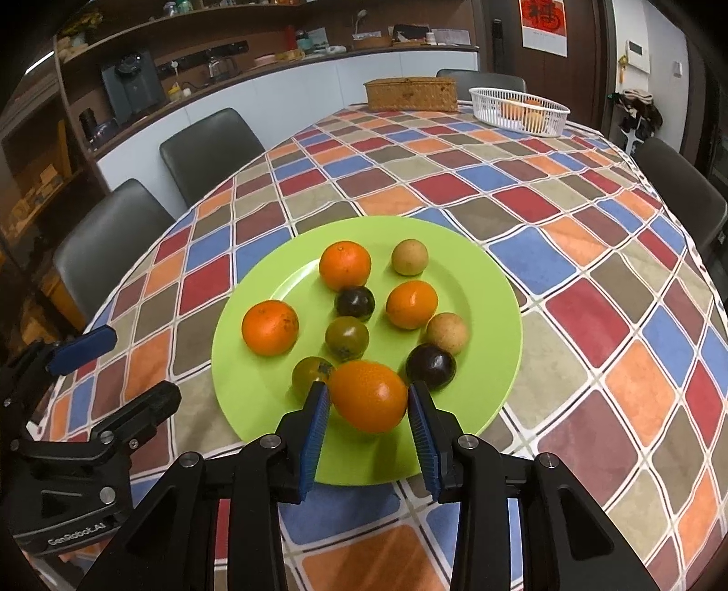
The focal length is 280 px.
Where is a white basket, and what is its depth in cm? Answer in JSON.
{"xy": [509, 109], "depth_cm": 44.7}
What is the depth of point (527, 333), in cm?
18.0
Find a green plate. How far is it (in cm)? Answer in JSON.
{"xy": [254, 390], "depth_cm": 16.9}
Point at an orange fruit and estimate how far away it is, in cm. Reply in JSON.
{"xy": [367, 393], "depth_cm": 11.3}
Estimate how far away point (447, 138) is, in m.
0.439
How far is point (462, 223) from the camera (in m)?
0.266
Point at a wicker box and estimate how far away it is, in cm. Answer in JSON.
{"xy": [385, 93], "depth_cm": 60.8}
